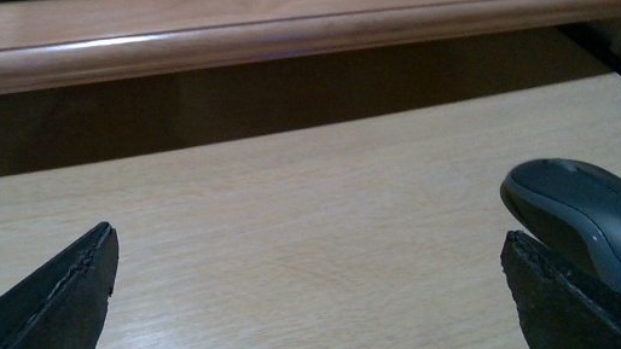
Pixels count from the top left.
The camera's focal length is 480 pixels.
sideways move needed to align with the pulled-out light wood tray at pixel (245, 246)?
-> Left: 2 cm.
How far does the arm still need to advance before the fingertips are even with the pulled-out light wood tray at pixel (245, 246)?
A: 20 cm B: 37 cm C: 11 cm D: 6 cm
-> C
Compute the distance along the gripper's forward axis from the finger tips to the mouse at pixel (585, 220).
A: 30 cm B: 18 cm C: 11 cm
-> C
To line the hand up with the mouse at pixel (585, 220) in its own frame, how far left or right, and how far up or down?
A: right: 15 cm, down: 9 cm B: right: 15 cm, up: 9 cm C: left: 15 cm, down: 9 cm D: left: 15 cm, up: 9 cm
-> A
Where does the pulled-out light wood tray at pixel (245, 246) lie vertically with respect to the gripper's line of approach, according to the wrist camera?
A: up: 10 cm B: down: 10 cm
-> B
